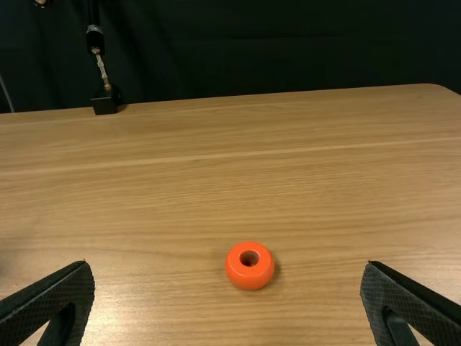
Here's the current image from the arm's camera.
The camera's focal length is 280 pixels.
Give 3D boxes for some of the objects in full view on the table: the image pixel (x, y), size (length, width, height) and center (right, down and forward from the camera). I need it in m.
- orange ring: [250, 265]; [0.040, 0.039, 0.021]; [0.017, 0.085, 0.247] m

